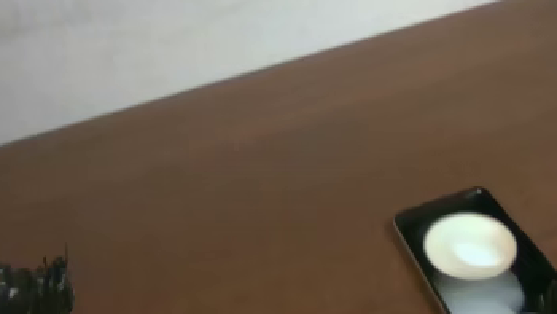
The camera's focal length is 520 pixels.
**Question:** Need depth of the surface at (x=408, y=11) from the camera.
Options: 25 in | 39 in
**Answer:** 25 in

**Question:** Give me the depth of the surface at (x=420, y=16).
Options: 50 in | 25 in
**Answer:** 25 in

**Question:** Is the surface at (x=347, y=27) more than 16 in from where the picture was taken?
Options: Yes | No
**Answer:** Yes

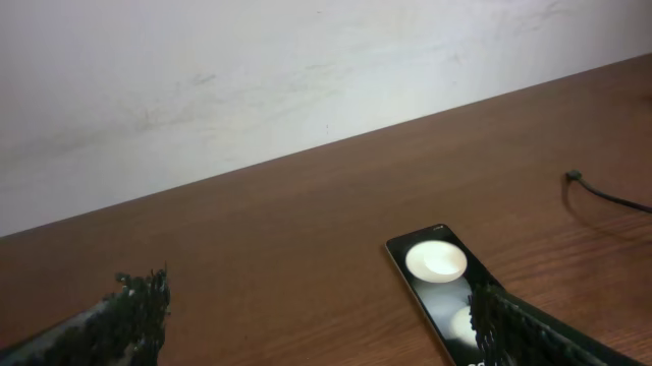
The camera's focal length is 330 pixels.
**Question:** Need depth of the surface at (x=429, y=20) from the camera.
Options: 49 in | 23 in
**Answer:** 23 in

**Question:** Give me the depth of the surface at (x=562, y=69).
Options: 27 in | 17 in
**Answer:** 27 in

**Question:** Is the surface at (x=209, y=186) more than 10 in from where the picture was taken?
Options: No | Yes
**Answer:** Yes

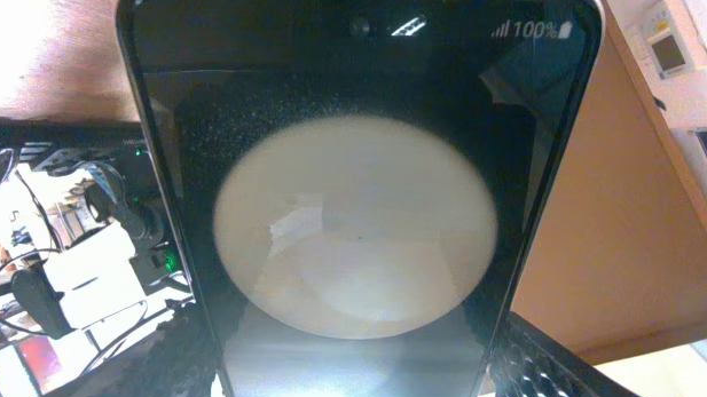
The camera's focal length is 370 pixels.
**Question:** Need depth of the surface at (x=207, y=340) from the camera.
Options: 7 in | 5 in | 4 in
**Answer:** 4 in

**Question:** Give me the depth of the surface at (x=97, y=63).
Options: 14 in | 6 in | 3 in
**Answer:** 14 in

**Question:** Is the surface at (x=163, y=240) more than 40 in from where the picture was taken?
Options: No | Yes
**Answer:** No

